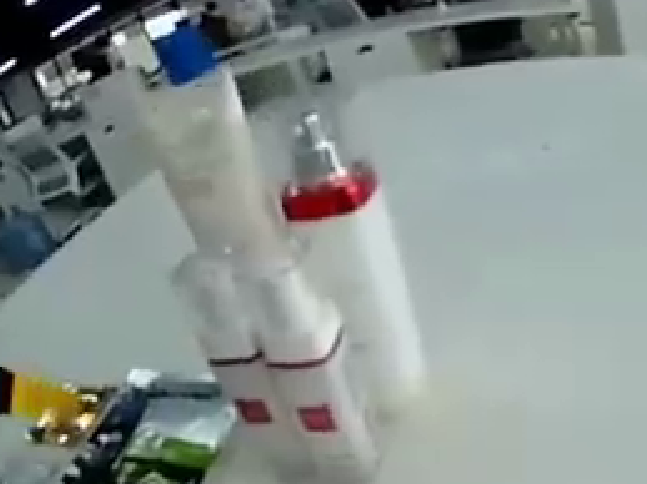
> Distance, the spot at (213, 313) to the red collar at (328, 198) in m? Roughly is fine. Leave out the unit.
0.07
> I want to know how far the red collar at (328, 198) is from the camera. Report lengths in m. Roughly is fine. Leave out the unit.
0.21
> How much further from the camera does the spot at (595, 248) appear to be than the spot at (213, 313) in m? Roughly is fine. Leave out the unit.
0.14
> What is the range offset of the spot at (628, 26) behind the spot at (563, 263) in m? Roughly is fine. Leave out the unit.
1.72
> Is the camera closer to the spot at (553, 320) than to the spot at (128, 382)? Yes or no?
Yes.
